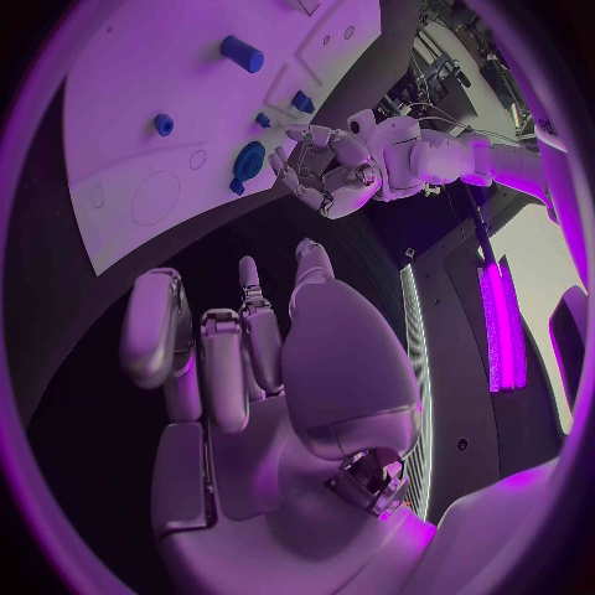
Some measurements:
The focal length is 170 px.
**How far is pixel (270, 141) from where the picture was taken? Answer in a sentence.**
Pixel (270, 141) is at a depth of 24.6 cm.

**Is pixel (166, 205) more remote from the camera than pixel (176, 153)? Return a boolean.**
True

**What's the camera's distance to pixel (200, 169)? Answer in a sentence.**
Measured from the camera, pixel (200, 169) is 17.4 cm away.

